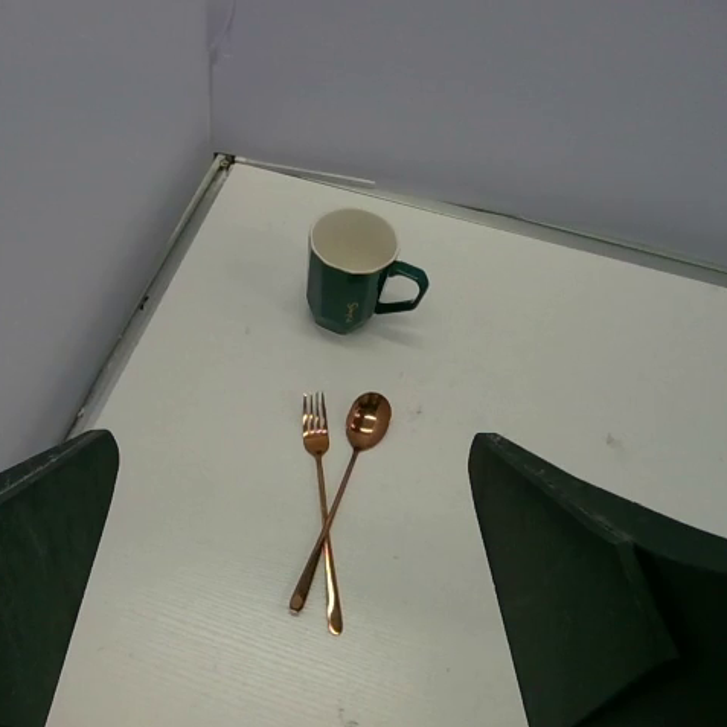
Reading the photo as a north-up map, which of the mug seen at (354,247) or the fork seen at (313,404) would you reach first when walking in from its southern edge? the fork
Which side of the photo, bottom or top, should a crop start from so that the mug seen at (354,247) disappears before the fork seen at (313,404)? top
